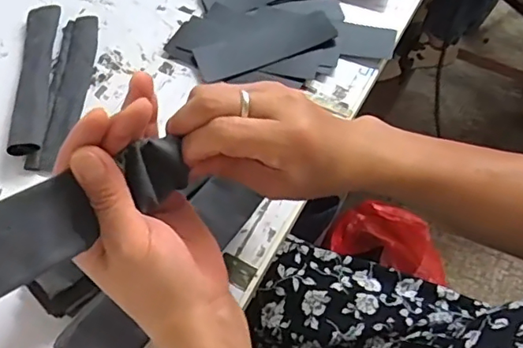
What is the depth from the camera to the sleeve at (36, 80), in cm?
54.4
